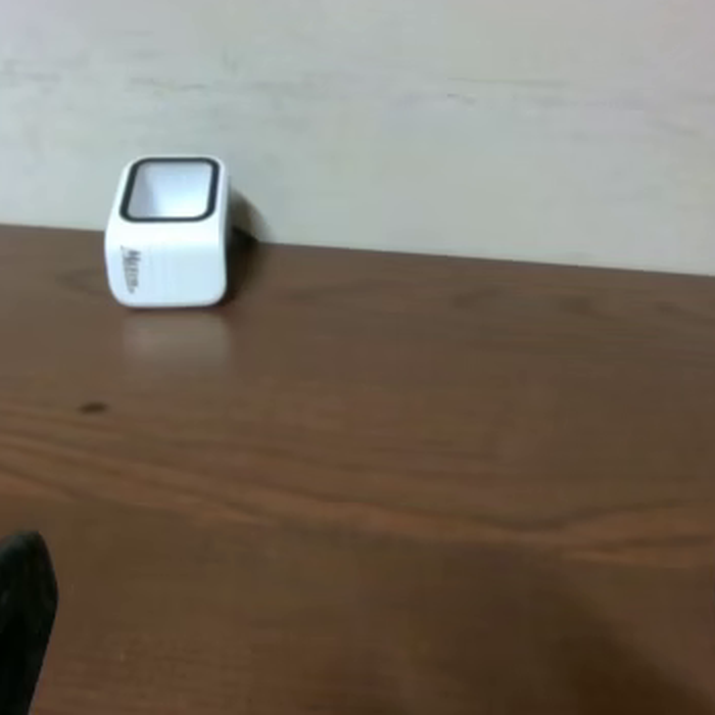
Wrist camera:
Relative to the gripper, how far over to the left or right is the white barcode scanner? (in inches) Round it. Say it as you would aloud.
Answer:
left six inches
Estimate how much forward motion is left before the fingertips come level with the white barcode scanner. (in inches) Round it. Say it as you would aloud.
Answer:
sixteen inches
